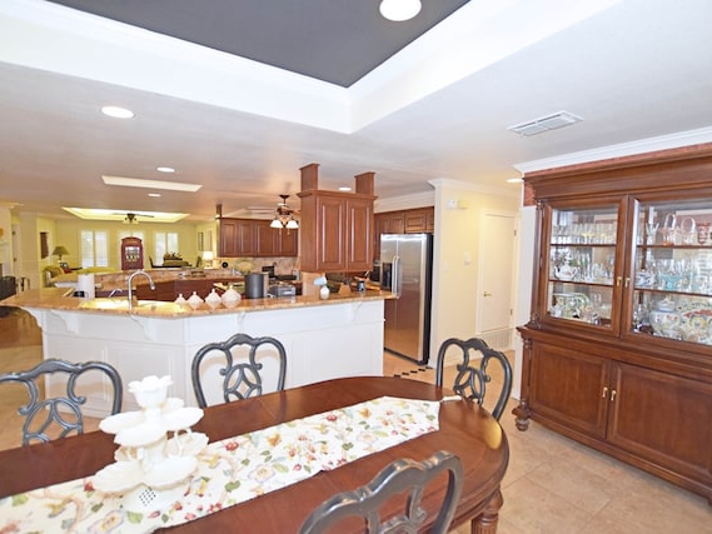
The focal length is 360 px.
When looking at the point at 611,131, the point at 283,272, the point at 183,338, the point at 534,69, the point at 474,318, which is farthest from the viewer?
the point at 283,272

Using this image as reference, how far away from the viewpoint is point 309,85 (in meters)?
2.29

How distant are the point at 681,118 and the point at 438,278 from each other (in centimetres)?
267

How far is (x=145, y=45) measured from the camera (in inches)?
71.4

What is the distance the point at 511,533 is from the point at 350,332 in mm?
2043

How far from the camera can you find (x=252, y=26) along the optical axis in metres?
1.72

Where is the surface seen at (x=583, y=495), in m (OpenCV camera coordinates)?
(1.45, 1.45, 2.22)

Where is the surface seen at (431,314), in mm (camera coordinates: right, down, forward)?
(992, 626, 4661)

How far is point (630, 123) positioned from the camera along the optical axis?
2.26 meters

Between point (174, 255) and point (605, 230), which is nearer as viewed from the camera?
point (605, 230)

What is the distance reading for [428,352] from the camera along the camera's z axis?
4.72 metres

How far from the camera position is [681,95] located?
1.83m

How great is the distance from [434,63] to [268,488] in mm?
1988

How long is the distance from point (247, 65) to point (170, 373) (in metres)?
2.39

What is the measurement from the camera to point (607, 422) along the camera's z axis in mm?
2527

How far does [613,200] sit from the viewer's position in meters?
2.51

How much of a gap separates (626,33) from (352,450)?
6.19ft

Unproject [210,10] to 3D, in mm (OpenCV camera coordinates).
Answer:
(-647, -1148, 1611)

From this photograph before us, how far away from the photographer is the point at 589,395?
2.64 meters

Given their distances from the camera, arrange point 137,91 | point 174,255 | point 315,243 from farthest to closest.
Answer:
point 174,255 > point 315,243 > point 137,91

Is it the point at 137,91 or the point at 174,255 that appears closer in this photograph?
the point at 137,91

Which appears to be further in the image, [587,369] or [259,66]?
[587,369]

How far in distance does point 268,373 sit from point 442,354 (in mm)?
1742
